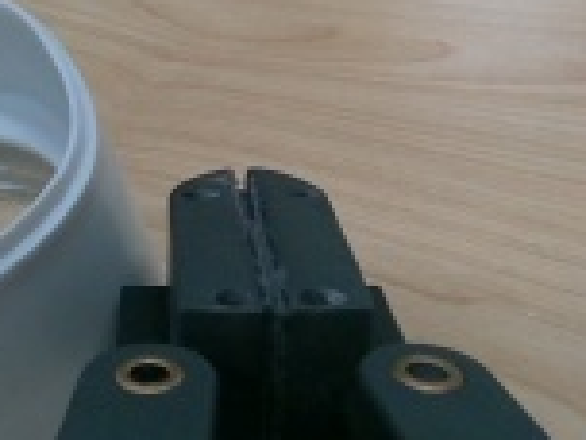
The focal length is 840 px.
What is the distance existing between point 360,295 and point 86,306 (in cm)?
3.0

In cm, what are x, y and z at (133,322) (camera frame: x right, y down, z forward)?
(-1.8, 1.1, 9.0)

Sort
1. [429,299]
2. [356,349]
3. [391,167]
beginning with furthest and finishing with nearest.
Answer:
[391,167] > [429,299] > [356,349]

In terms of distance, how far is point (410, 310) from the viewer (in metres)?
0.197

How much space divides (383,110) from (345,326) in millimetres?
181

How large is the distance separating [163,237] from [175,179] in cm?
2.5

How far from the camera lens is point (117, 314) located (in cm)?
9.3

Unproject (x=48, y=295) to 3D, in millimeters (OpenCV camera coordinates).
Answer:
(-26, 8, 86)

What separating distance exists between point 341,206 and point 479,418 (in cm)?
16.0

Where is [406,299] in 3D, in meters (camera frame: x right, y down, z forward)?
(0.025, 0.018, 0.199)

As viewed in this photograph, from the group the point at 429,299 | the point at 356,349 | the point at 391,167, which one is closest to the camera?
the point at 356,349

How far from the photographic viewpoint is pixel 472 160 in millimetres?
232

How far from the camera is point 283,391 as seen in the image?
81 millimetres

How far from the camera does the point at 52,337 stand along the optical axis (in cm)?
8.8

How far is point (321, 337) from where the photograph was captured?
80 mm

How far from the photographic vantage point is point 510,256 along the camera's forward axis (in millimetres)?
205

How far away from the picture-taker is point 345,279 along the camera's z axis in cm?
8.6

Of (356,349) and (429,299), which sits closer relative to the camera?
(356,349)

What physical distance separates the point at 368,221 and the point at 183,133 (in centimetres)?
7.6

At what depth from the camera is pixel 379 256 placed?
8.32 inches

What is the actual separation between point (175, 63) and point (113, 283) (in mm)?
215
